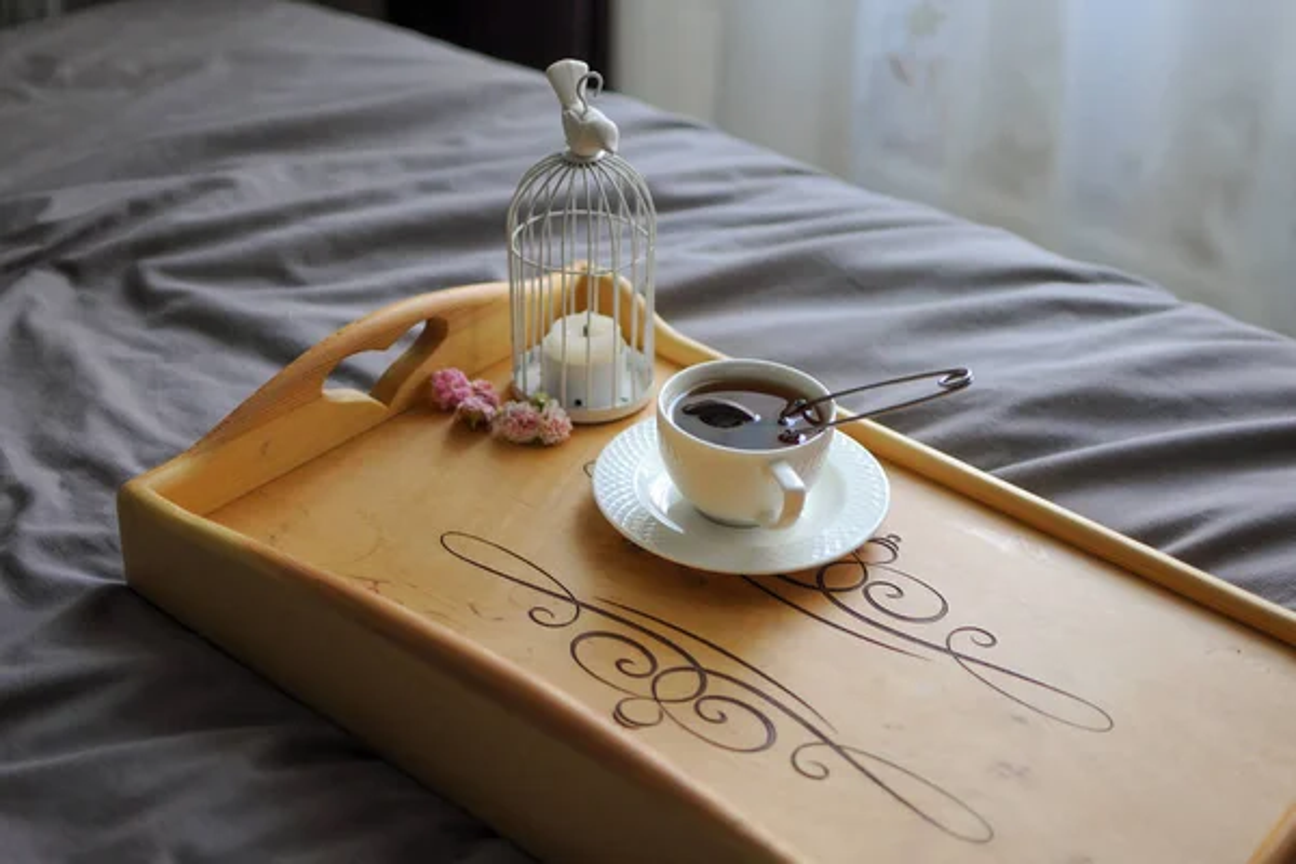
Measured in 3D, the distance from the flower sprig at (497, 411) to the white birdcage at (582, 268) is 0.14 m.
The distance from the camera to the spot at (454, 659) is 1.00 m.
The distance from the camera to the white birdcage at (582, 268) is 1.35 m.
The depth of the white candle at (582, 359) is 1.25 m.
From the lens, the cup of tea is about 1.14 m away.
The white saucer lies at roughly 1.14 m from the camera.
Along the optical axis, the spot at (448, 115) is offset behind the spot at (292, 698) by 0.61 m.
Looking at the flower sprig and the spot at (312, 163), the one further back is the spot at (312, 163).
